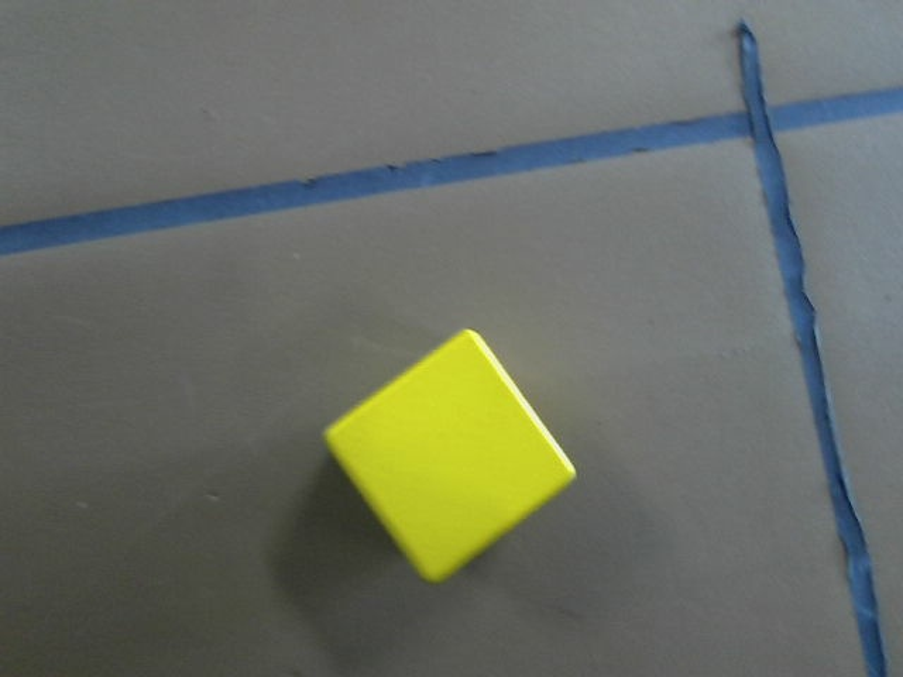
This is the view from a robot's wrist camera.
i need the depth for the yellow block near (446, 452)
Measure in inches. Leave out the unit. 6.7
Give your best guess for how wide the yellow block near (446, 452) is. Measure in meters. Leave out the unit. 0.048
